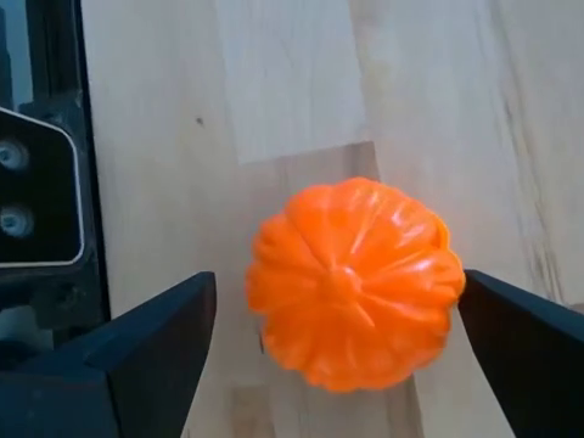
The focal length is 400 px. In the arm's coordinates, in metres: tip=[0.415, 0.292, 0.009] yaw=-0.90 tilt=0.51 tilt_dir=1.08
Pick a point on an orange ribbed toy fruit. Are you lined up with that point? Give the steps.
Orange ribbed toy fruit: at (354, 280)
Where the gripper would land: (339, 287)
Error right in the image ≈ 0.006 m
Error up in the image ≈ 0.003 m
Image right, in the arm's axes = (cos(yaw), sin(yaw)) = (cos(-0.90), sin(-0.90)) = (0.622, -0.783)
Image up, in the arm's axes = (-sin(yaw), cos(yaw)) = (0.783, 0.622)
Move = error right * image right + error up * image up = 0.006 * (0.622, -0.783) + 0.003 * (0.783, 0.622) = (0.006, -0.003) m
Goal = tip + move = (0.415, 0.292) + (0.006, -0.003) = (0.421, 0.289) m
Distance to move = sqrt(0.006^2 + (-0.003)^2) = 0.007 m
Lined up (within 0.02 m)? 0.007 < 0.02, so yes
